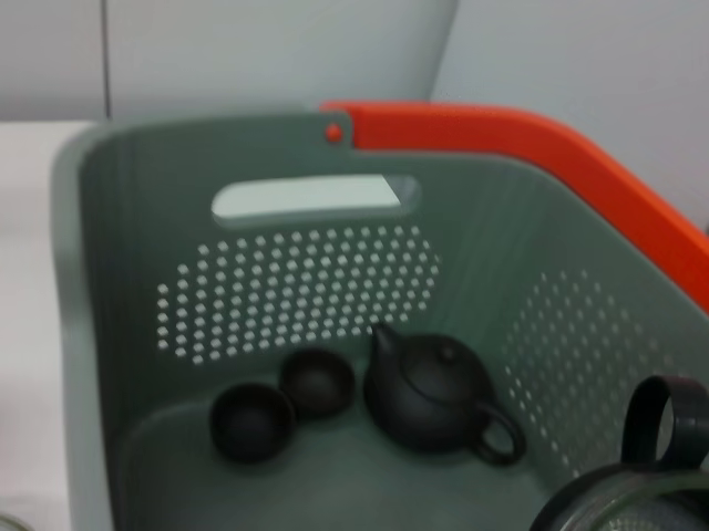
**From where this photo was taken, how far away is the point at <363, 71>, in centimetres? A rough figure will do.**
71cm

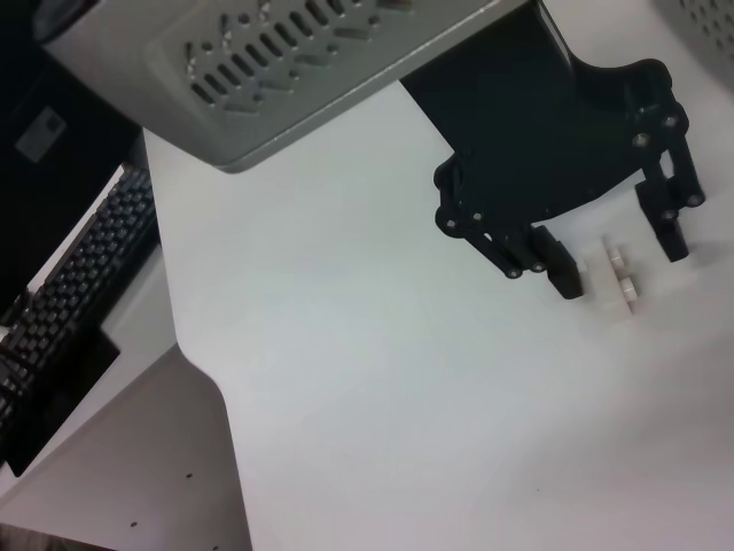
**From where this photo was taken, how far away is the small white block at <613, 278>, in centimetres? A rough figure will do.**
29cm

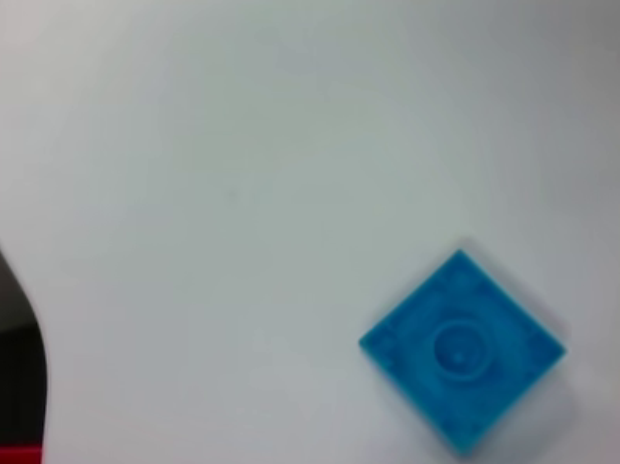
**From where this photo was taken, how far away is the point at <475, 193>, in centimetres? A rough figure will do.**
23cm

